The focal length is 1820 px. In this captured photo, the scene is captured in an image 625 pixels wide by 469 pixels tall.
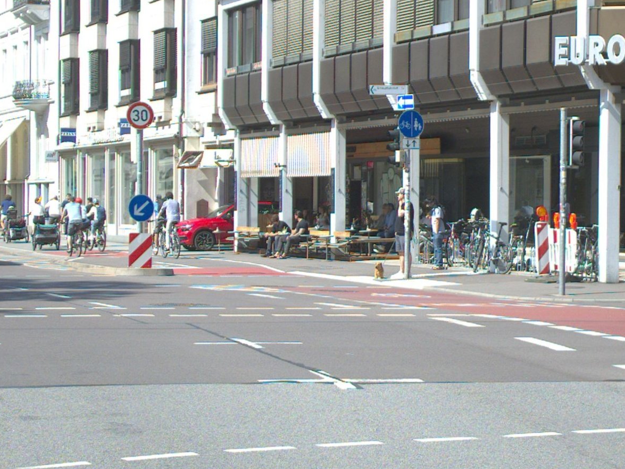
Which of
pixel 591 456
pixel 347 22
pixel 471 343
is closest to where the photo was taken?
pixel 591 456

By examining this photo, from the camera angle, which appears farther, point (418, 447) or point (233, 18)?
point (233, 18)

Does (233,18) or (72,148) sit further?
(72,148)

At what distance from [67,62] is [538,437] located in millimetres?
66589

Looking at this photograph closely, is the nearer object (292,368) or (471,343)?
(292,368)

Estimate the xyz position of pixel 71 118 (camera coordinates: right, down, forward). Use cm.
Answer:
(-1013, -482, 7705)

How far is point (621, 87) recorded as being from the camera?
34.9 metres

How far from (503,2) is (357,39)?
8202 mm

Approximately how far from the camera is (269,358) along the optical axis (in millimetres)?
17491

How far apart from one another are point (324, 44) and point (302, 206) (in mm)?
5257

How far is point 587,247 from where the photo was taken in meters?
35.2

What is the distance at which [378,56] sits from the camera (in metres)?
44.7

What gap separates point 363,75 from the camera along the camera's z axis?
45.7m

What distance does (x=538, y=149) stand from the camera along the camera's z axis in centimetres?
4357

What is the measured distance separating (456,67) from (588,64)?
5.84 m

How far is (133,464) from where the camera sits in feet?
36.1

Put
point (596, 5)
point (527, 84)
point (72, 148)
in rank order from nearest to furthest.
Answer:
point (596, 5), point (527, 84), point (72, 148)

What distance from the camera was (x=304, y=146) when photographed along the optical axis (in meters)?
51.6

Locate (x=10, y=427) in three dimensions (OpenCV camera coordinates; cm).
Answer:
(-210, 133, 1268)

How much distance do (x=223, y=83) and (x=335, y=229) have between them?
410 inches

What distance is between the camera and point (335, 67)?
47.8 m

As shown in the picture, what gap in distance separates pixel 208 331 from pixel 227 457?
9.19 metres

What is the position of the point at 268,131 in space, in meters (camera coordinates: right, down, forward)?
(-1.30, -3.03, 54.22)
